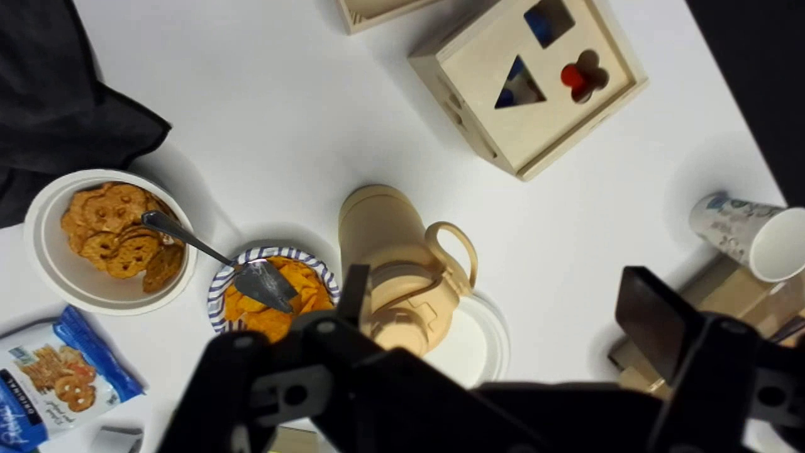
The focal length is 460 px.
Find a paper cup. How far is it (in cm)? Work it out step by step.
Pixel: (732, 233)
Edge pixels: (742, 265), (755, 201)
Apparent size = √((755 - 742)² + (265 - 201)²) = 65 px
Physical size ≈ 7.8 cm
Distance from the camera = focal length × physical size / apparent size = 460 × 7.8 / 65 = 55.2 cm
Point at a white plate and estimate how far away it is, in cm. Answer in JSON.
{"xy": [471, 348], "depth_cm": 64.2}
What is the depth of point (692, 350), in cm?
9.9
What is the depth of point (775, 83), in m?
0.58
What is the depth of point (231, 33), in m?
0.47
